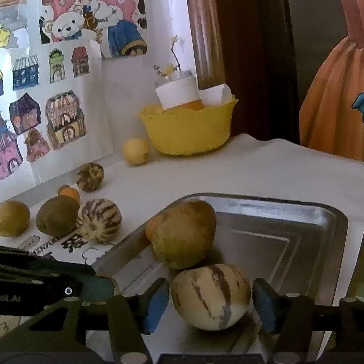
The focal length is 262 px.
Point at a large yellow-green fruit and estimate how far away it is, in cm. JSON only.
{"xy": [183, 237], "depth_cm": 20.6}
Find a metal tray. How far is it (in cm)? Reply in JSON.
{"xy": [333, 225], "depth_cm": 22.6}
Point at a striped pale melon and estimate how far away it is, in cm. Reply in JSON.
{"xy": [210, 297], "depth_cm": 12.9}
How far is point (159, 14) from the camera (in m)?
0.481
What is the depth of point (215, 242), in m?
0.257
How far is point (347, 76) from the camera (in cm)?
52.4
